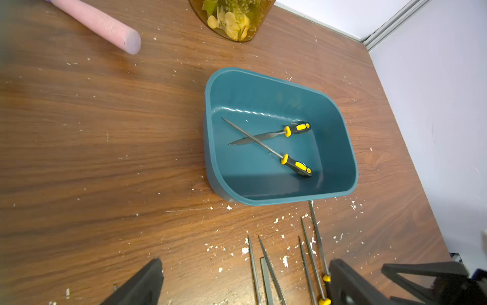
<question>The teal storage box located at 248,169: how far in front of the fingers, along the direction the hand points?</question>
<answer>~16.9 cm</answer>
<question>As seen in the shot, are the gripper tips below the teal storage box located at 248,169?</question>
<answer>yes</answer>
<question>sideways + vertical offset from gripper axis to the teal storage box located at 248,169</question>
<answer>right by 0.7 cm / down by 3.5 cm</answer>
